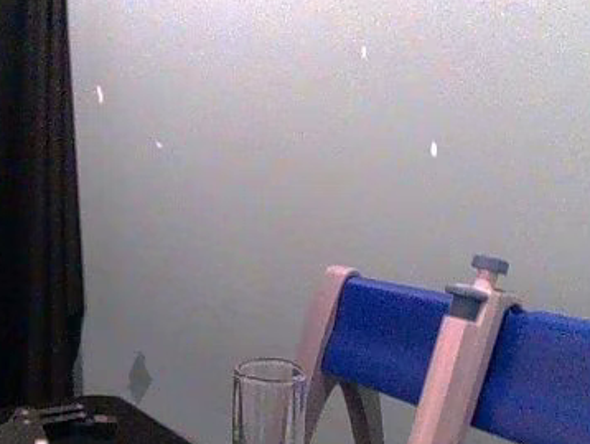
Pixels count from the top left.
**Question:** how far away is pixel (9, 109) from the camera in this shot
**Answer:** About 39.7 inches.

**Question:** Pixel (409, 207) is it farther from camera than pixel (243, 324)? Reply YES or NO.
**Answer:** NO.

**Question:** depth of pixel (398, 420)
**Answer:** About 21.2 inches.

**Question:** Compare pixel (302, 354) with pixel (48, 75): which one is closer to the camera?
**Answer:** Pixel (302, 354).

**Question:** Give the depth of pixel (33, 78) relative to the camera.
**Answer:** About 39.8 inches.

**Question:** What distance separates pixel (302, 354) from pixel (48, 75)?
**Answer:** About 30.1 inches.

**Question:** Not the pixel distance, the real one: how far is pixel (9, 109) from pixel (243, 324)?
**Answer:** About 22.6 inches.

